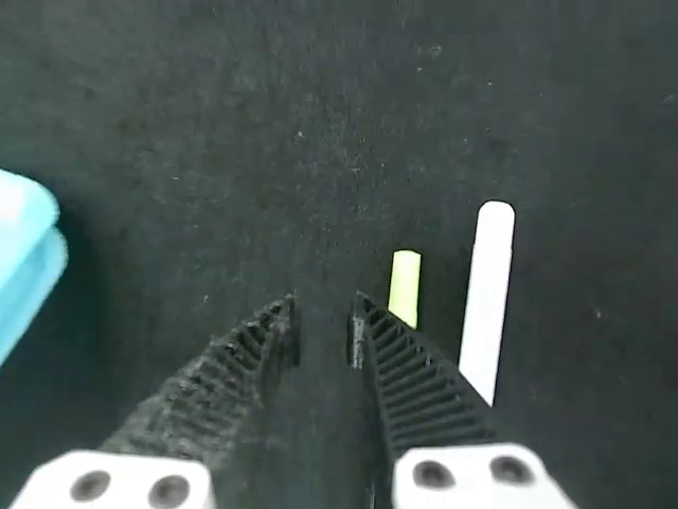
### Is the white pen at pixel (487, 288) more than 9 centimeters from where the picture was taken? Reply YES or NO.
YES

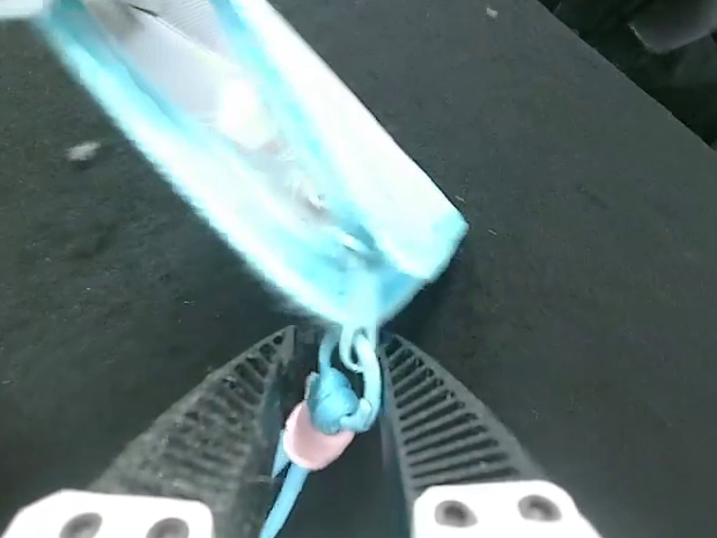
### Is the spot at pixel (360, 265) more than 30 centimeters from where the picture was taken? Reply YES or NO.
NO

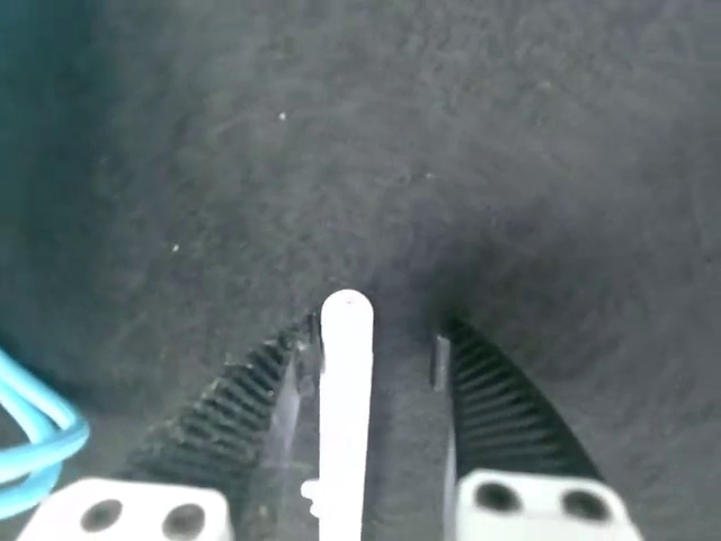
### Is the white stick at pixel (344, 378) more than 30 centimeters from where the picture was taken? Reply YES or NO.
NO

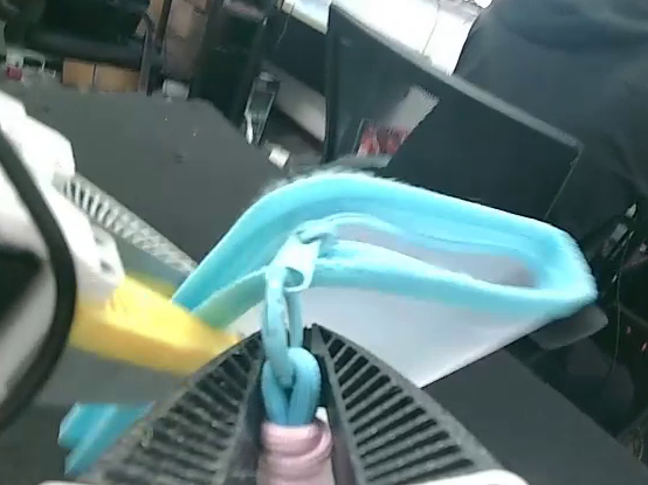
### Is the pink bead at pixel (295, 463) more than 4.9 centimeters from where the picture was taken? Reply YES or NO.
YES

